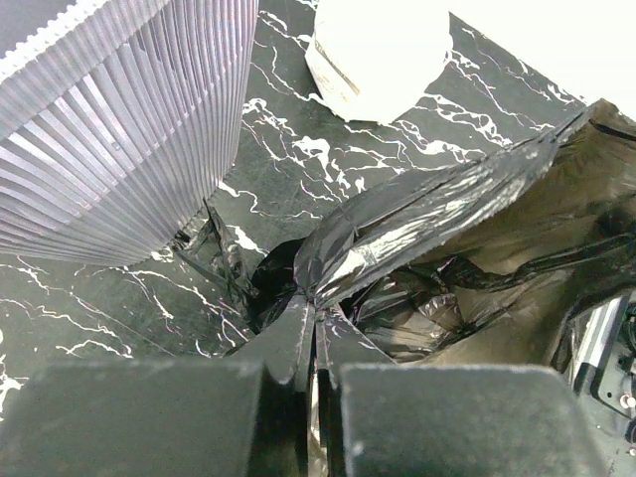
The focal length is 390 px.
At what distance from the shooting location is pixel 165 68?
0.474ft

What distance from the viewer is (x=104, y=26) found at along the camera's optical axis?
9.6 centimetres

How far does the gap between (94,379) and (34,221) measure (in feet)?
0.525

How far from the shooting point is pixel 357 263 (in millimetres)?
120

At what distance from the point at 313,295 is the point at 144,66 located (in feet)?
0.314

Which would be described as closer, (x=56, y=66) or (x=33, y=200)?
(x=56, y=66)

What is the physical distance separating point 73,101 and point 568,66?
0.602 metres

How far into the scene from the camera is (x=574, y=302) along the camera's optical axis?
184 mm

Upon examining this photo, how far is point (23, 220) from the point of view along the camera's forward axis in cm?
15.3

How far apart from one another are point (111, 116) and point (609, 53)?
2.021 ft

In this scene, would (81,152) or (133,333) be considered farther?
(133,333)

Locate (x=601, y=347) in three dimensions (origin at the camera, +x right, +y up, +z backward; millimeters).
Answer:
(326, -121, -442)

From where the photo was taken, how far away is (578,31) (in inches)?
19.58

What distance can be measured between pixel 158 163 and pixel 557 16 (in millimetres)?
547

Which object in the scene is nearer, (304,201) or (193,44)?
(193,44)

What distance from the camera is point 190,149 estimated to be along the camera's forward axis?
0.234m

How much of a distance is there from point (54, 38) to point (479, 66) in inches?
19.78

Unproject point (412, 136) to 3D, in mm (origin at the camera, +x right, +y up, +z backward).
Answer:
(107, 121, -445)

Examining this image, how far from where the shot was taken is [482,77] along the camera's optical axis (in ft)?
1.567

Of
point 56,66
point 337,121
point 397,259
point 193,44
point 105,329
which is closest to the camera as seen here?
point 56,66

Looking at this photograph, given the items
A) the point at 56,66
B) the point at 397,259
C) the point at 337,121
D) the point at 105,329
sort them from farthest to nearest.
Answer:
the point at 337,121 > the point at 105,329 > the point at 397,259 > the point at 56,66

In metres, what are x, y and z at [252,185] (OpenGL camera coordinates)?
(-0.069, 0.059, -0.400)

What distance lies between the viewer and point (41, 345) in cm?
34.0
